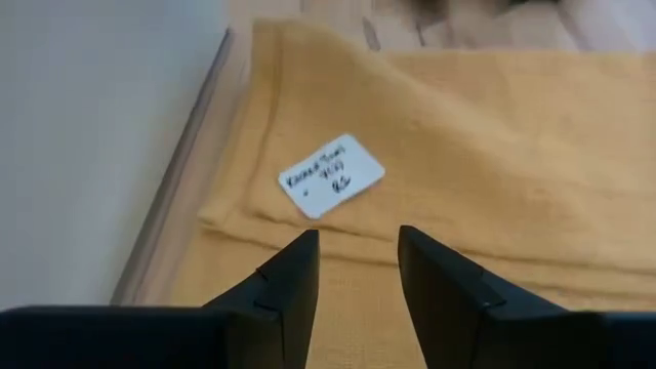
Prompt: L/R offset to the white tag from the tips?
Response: 0.4 inches to the left

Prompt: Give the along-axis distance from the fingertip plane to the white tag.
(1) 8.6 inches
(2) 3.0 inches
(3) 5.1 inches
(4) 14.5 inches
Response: 2

